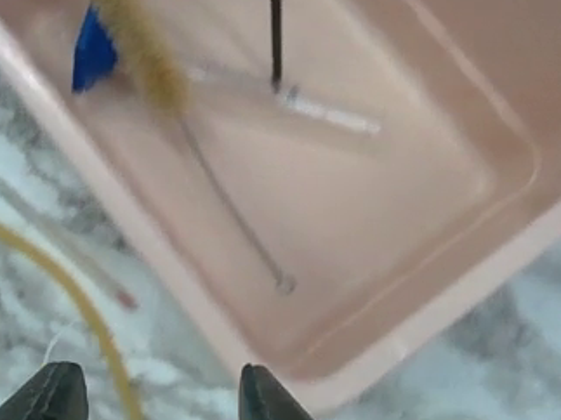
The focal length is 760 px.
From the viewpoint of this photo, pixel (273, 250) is 418 mm away.
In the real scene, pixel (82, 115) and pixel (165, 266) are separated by 190 mm, point to point.
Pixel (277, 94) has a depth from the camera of 439 mm.
